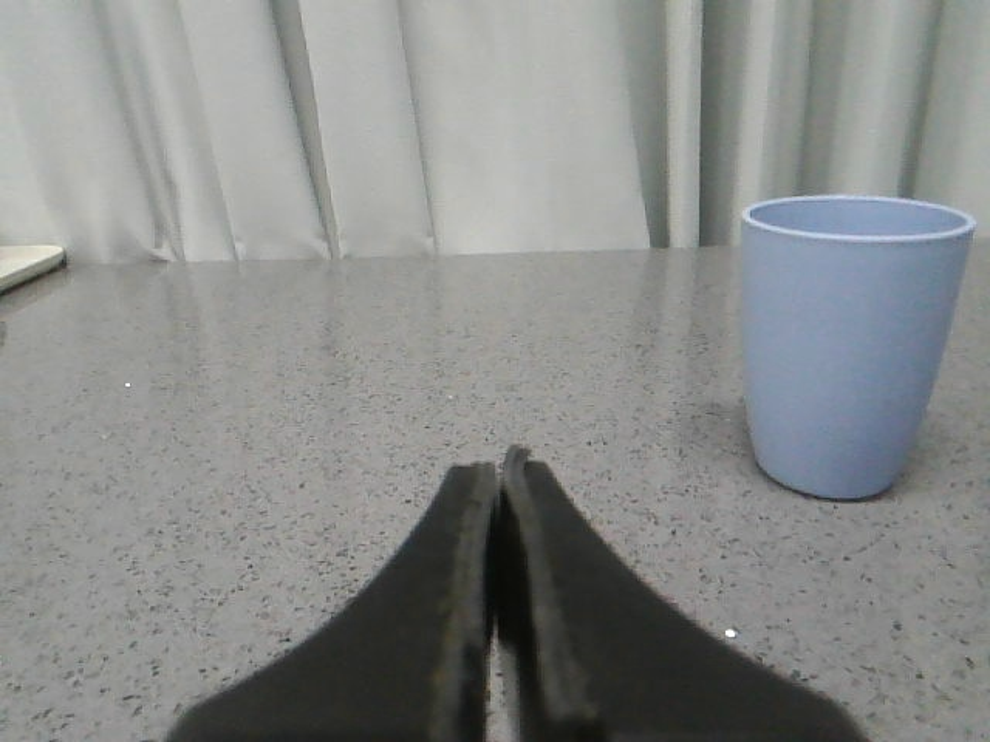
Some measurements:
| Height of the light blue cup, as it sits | 10.5 centimeters |
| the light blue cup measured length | 12.2 centimeters |
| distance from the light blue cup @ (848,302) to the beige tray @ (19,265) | 65.9 centimeters |
